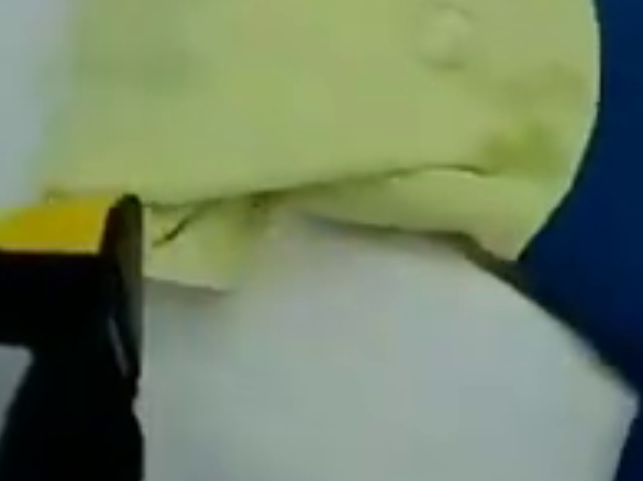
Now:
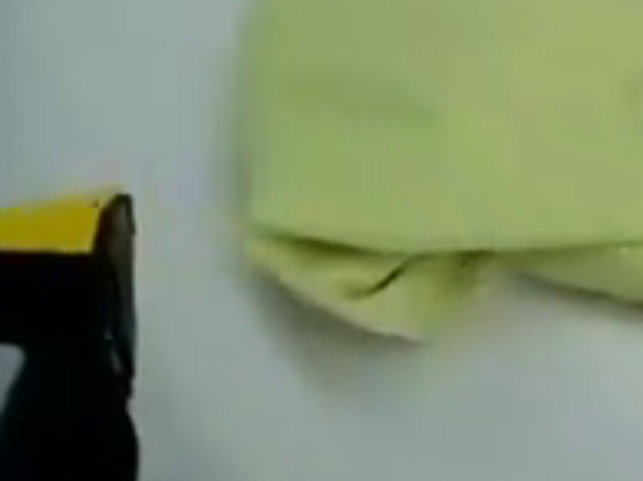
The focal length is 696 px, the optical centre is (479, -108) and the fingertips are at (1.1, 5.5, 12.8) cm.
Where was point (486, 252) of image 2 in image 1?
[271, 193]
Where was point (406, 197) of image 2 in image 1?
[198, 152]
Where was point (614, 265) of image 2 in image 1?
[394, 196]
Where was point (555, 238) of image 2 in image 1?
[333, 173]
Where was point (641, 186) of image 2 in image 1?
[420, 115]
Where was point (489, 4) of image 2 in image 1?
out of view
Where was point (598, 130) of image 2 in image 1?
[378, 66]
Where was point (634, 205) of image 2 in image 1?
[412, 135]
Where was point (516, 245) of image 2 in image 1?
[295, 183]
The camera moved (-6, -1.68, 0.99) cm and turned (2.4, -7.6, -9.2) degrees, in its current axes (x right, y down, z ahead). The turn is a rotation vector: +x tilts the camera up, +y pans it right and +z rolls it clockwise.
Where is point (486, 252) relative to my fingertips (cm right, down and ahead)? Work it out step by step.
Same point in image 1: (271, 193)
Lens distortion: too large to triangulate
Depth by eye ~ 20.5 cm
Right of the camera ~ 0.2 cm
Down from the camera ~ 11.7 cm
Offset = (right, down, depth) - fingertips = (0.2, 11.7, 20.5) - (1.1, 5.5, 12.8) = (-0.9, 6.2, 7.7) cm
Between the fingers? no
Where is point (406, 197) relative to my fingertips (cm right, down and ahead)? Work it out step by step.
Same point in image 1: (198, 152)
Lens distortion: too large to triangulate
Depth by eye ~ 20.2 cm
Right of the camera ~ -2.3 cm
Down from the camera ~ 9.6 cm
Offset = (right, down, depth) - fingertips = (-2.3, 9.6, 20.2) - (1.1, 5.5, 12.8) = (-3.4, 4.1, 7.4) cm
Between the fingers? no
